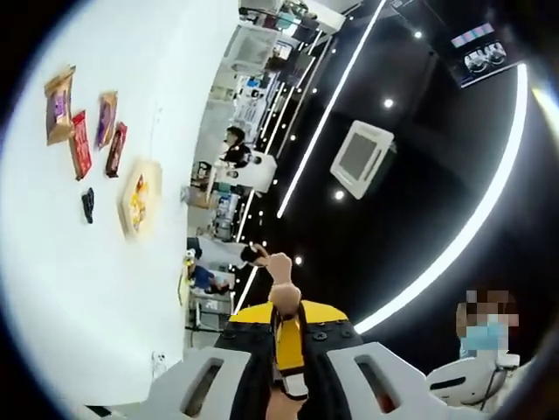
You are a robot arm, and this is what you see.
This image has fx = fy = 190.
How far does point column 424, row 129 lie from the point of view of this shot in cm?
161

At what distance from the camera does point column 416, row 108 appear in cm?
167

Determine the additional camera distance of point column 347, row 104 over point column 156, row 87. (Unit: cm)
263

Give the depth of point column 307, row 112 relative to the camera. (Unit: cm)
440

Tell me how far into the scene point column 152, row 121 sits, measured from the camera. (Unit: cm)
32

